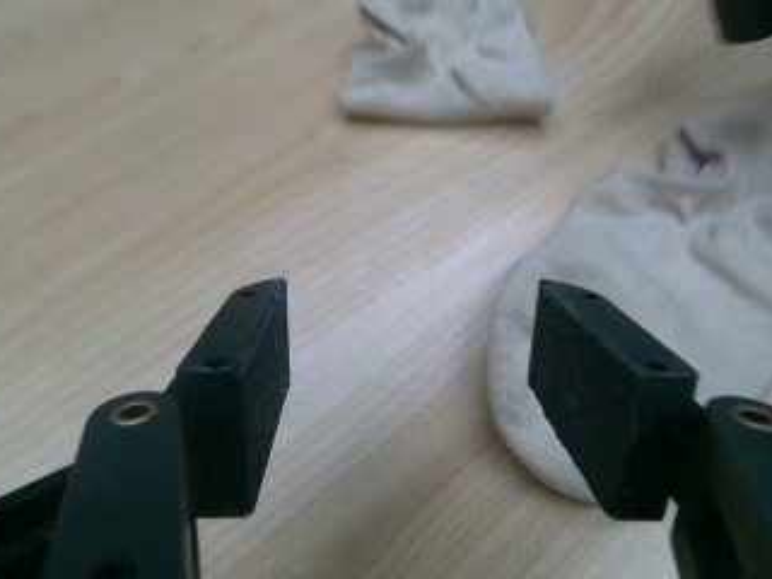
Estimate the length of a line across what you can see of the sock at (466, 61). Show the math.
Real size ≈ 7.9 cm
Endpoints: (353, 61), (539, 61)
Size in the image = 539 − 353 = 186 px
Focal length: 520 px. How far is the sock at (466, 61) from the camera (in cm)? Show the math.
Distance = focal length × real size ÷ size in the image = 520 × 7.9 ÷ 186 = 22.1 cm
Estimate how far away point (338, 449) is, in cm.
14.8
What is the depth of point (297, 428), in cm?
15.1
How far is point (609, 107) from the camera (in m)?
0.224
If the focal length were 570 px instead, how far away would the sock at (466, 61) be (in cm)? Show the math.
Distance = focal length × real size ÷ size in the image = 570 × 7.9 ÷ 186 = 24.2 cm
